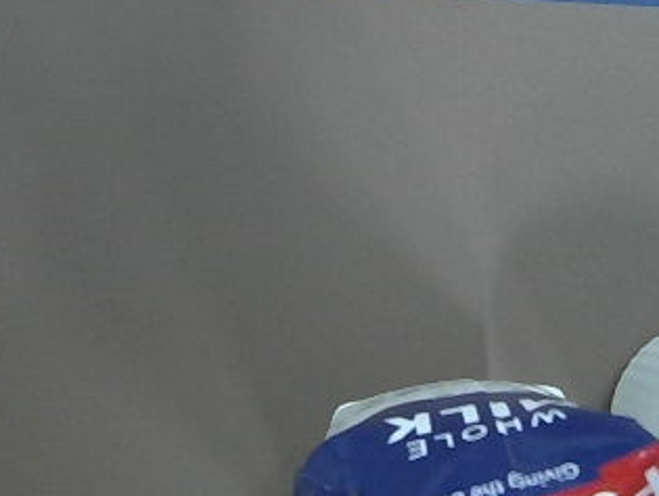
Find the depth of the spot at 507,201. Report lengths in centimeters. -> about 36.0 cm
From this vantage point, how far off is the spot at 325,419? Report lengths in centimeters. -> about 36.1 cm
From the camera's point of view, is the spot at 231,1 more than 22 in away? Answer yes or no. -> no
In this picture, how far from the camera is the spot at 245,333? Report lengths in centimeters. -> about 36.4 cm
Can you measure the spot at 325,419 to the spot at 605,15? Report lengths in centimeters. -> about 18.5 cm
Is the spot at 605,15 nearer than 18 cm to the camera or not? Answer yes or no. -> no
